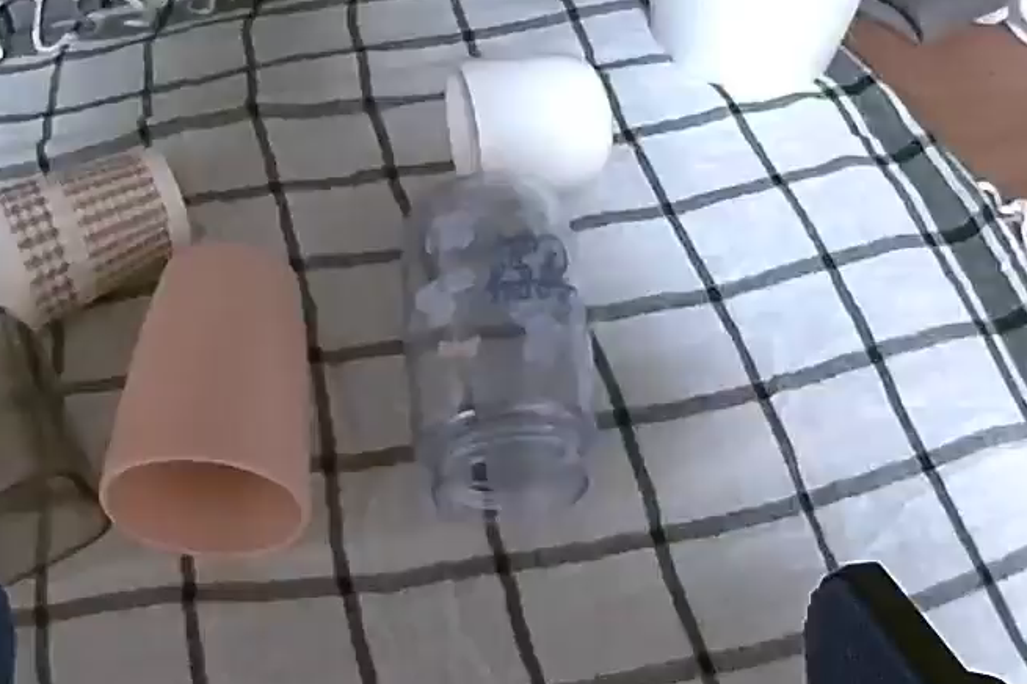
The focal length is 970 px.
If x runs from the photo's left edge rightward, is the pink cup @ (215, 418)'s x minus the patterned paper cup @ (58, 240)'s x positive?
Yes.
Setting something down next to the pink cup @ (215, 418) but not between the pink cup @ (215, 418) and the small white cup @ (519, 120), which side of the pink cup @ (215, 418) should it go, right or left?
Left.
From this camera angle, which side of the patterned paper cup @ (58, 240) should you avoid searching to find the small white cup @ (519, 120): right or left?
Left.
